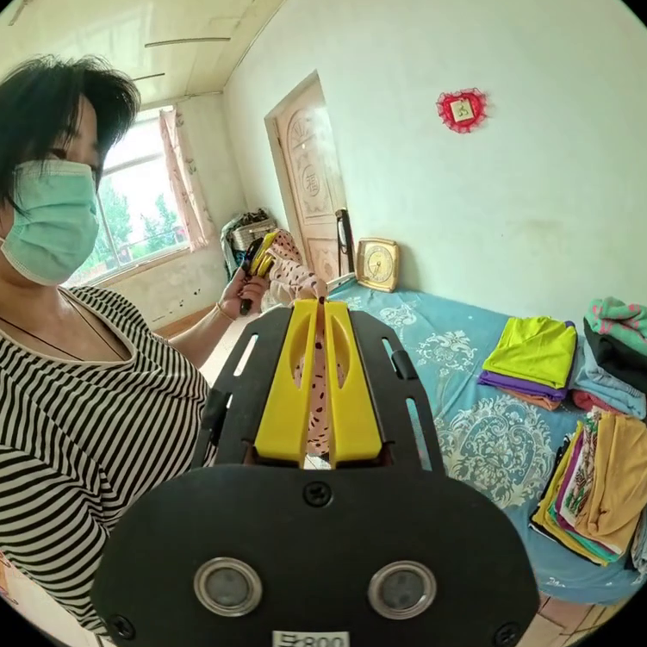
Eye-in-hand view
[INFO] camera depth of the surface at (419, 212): 1.4 metres
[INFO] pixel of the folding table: not in frame
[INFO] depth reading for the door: 2.2 metres
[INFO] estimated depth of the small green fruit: not in view
